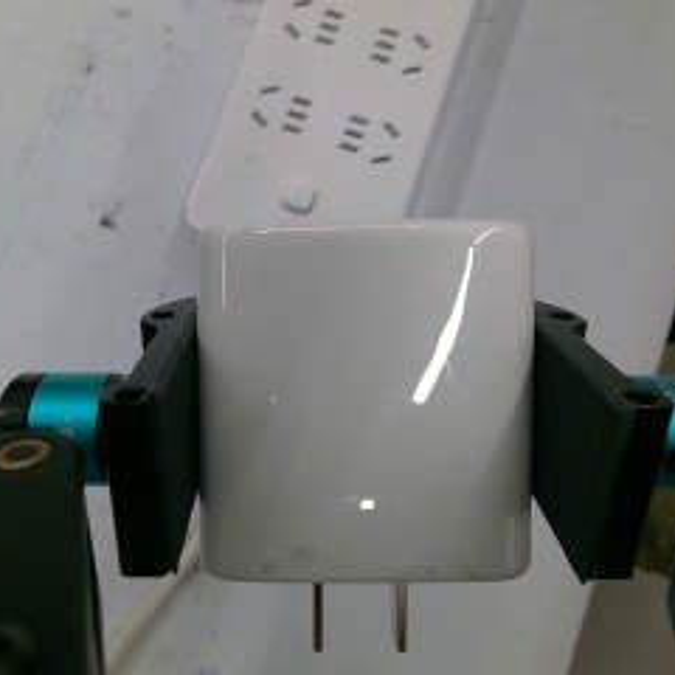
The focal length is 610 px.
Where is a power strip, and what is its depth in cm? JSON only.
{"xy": [338, 91], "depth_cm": 25.7}
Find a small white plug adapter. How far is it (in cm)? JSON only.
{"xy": [364, 322], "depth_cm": 7.4}
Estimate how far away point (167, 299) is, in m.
0.276
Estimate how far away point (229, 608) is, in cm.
26.2
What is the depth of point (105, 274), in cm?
27.8
